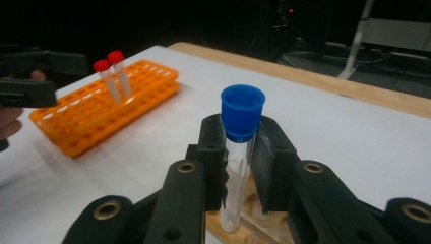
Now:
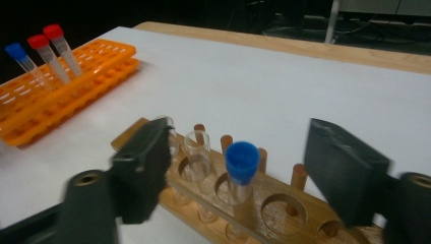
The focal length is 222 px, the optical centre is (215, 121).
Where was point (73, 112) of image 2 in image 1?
[118, 127]
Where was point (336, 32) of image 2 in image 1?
[358, 61]
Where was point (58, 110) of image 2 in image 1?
[107, 125]
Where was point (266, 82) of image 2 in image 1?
[301, 118]
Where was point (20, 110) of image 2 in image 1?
[77, 124]
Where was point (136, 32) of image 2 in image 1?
[174, 53]
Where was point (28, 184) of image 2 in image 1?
[82, 194]
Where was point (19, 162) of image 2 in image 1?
[72, 171]
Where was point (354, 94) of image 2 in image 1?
[387, 139]
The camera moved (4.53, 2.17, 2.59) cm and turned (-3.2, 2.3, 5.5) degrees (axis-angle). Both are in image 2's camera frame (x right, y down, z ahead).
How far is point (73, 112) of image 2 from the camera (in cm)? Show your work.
In image 1: (118, 127)
Lens distortion: small
With the camera's turn undone = (118, 127) rotated by (3.2, -2.3, -5.5) degrees = (108, 124)
Shift in x = 108 - 73 = 35 px
Pixels from centre = 108 - 215 = -107 px
Depth = (focal length * move right - pixels from centre * move ahead) / shift = (222 * 4.53 - (-107) * 2.59) / 35 = (1005.66 - (-277.13)) / 35 = 1282.79 / 35 = 36.7 cm
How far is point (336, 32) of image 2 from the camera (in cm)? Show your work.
In image 1: (358, 61)
Lens distortion: small
With the camera's turn undone = (358, 61) rotated by (3.2, -2.3, -5.5) degrees = (341, 36)
Shift in x = 341 - 336 = 5 px, too small to triangulate
Estimated depth ≈ 173.6 cm
